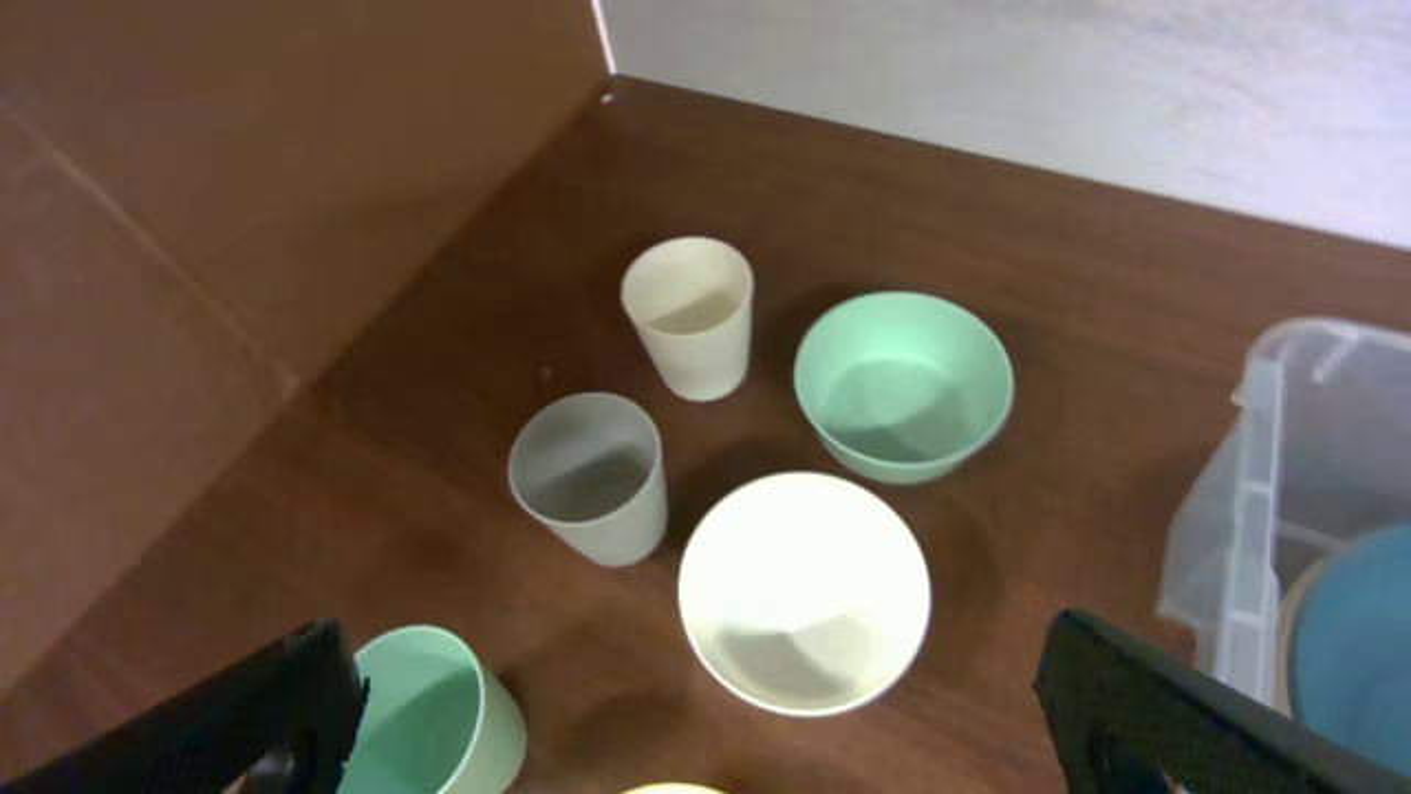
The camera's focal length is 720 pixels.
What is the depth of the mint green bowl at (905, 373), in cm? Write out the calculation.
Real size ≈ 11.4 cm
Edge pixels: (821, 436), (984, 327)
Size in the image = √((984 − 821)² + (436 − 327)²) = 196 px
Distance = focal length × real size ÷ size in the image = 720 × 11.4 ÷ 196 = 41.9 cm
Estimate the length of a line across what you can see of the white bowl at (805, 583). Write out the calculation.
Real size ≈ 12.0 cm
Edge pixels: (680, 594), (929, 594)
Size in the image = 929 − 680 = 249 px
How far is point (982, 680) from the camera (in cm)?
35.3
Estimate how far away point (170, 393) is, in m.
0.447
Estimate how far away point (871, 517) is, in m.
0.367
